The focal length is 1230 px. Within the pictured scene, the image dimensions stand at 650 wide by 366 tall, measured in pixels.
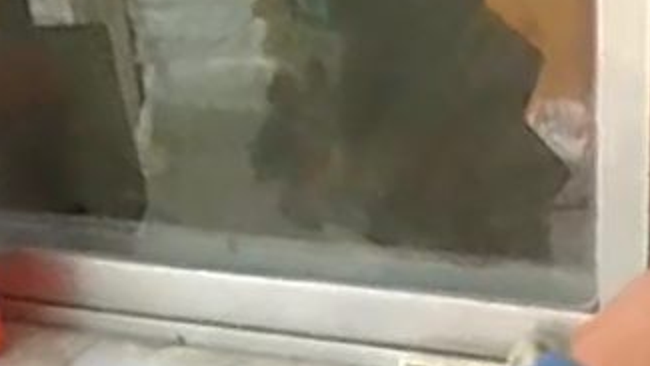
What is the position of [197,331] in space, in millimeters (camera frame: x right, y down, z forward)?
(-108, 126, 1063)

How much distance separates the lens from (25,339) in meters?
1.13

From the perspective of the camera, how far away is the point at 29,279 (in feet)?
3.72

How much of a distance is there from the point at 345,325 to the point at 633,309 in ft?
2.06

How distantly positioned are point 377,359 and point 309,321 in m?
0.07

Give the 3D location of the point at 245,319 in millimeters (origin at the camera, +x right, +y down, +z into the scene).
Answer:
(-66, 114, 1038)

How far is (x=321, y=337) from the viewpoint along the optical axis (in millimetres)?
999

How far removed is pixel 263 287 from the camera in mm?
1023

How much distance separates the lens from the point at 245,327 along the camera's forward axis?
1.03 meters

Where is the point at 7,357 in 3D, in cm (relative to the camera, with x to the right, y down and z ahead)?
(-27.6, 15.3, 111.2)

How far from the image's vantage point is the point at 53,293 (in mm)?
1124

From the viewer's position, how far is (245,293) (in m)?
1.03

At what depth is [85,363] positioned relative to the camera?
107.9 cm

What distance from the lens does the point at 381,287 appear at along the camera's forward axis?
0.98 meters

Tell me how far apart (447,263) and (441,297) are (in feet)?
0.13
